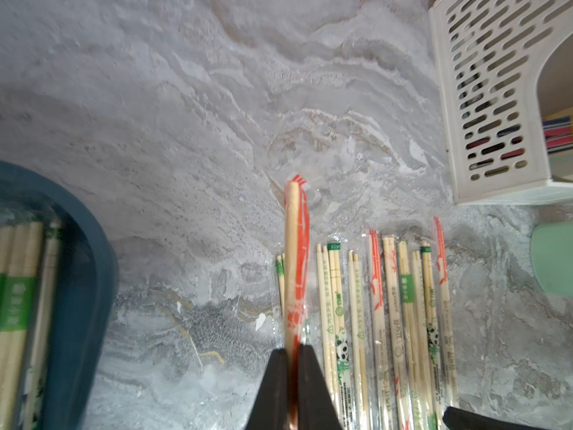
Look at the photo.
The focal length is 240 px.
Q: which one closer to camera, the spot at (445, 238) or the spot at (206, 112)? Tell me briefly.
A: That would be the spot at (206, 112).
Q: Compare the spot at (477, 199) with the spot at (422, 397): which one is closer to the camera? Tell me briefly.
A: The spot at (422, 397) is nearer the lens.
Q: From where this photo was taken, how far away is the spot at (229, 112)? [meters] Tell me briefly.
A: Roughly 0.203 m from the viewpoint.
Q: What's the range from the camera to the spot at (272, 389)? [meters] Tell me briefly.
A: Roughly 0.069 m.
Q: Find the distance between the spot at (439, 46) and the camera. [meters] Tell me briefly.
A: 0.307 m.
